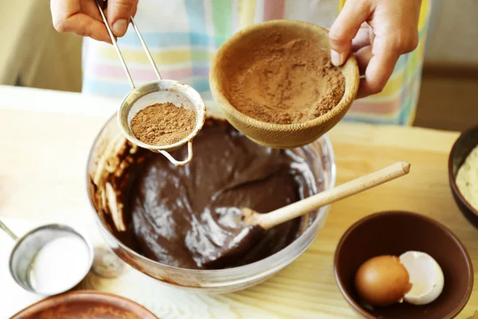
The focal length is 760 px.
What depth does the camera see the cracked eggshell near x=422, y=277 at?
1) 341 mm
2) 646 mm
2
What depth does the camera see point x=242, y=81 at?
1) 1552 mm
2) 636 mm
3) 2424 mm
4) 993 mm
2
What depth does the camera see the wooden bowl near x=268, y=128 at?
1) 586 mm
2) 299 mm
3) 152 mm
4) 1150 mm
1
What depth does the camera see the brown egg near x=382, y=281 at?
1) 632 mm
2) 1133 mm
1
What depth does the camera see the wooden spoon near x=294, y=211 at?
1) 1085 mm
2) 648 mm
2
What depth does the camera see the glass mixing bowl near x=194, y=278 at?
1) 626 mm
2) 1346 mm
1
